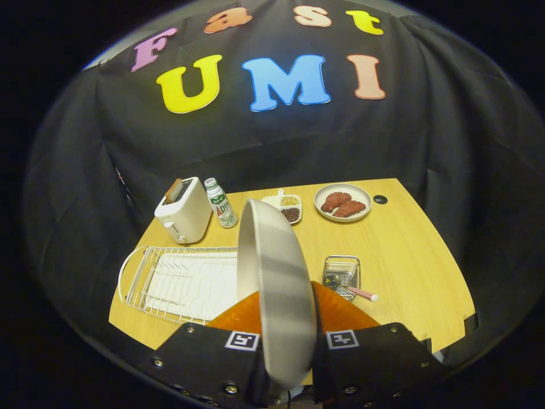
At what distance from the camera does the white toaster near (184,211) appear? 51.0 centimeters.
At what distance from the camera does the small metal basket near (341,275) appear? 39.6 centimeters.
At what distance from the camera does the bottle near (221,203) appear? 55.1 centimeters.
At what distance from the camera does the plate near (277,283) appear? 8.3 centimeters.
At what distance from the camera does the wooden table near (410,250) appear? 40.3 centimeters.
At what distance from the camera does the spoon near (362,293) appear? 26.2 centimeters.
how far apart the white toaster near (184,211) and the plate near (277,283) 50.2 centimeters.
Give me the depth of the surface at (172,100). 56.9 centimeters.
